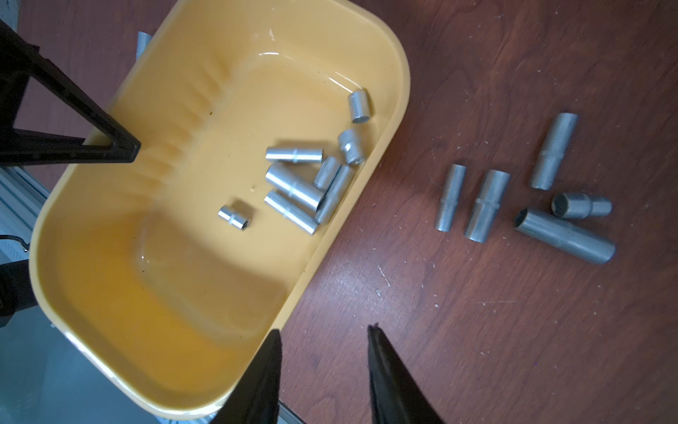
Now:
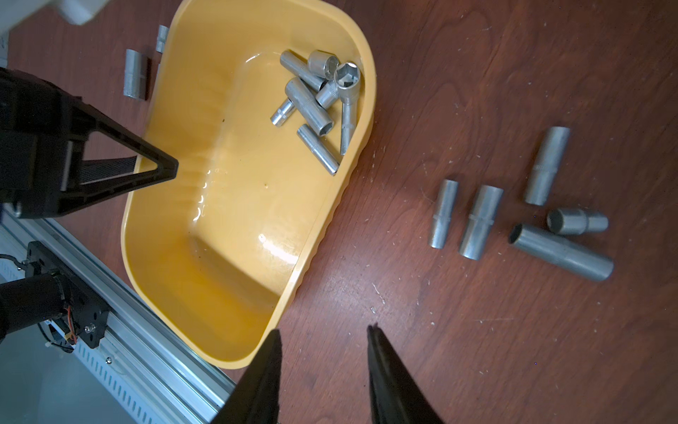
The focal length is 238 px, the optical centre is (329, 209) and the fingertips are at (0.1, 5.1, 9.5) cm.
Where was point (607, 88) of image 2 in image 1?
[615, 76]
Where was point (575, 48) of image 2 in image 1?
[585, 37]
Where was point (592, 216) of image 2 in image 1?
[596, 200]
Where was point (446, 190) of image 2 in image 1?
[453, 175]
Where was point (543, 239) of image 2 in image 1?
[547, 223]
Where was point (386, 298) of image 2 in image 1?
[392, 280]
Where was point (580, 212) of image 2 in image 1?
[584, 197]
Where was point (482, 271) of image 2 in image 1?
[486, 255]
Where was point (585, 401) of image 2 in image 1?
[582, 380]
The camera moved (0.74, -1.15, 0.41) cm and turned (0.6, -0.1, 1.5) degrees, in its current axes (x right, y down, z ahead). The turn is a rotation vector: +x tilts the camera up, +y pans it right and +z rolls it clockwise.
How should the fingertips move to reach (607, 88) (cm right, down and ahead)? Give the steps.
Same point in image 1: (615, 76)
Lens distortion: small
Corrected for the turn = (615, 76) rotated by (-0.6, 0.1, -1.5) degrees = (611, 72)
Shift in y = 72 − 88 = -16 px
Pixels from centre = 72 − 209 = -137 px
Depth = (focal length × move down − pixels from centre × move ahead) / shift = (238 × (-1.15) − (-137) × 0.41) / (-16) = (-273.7 − (-56.17)) / (-16) = -217.53 / (-16) = 13.6 cm
Right of the camera ≈ 16.0 cm
Down from the camera ≈ -6.4 cm
Offset = (right, down, depth) − fingertips = (16.0, -6.4, 13.6) − (0.1, 5.1, 9.5) = (15.9, -11.5, 4.1) cm
Between the fingers? no
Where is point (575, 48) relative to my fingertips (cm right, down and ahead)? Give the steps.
Same point in image 1: (585, 37)
Lens distortion: small
Corrected for the turn = (585, 37) rotated by (-0.6, 0.1, -1.5) degrees = (579, 34)
Shift in y = 34 − 48 = -14 px
Pixels from centre = 34 − 209 = -175 px
Depth = (focal length × move down − pixels from centre × move ahead) / shift = (238 × (-1.15) − (-175) × 0.41) / (-14) = (-273.7 − (-71.75)) / (-14) = -201.95 / (-14) = 14.4 cm
Right of the camera ≈ 14.9 cm
Down from the camera ≈ -9.1 cm
Offset = (right, down, depth) − fingertips = (14.9, -9.1, 14.4) − (0.1, 5.1, 9.5) = (14.8, -14.2, 4.9) cm
Between the fingers? no
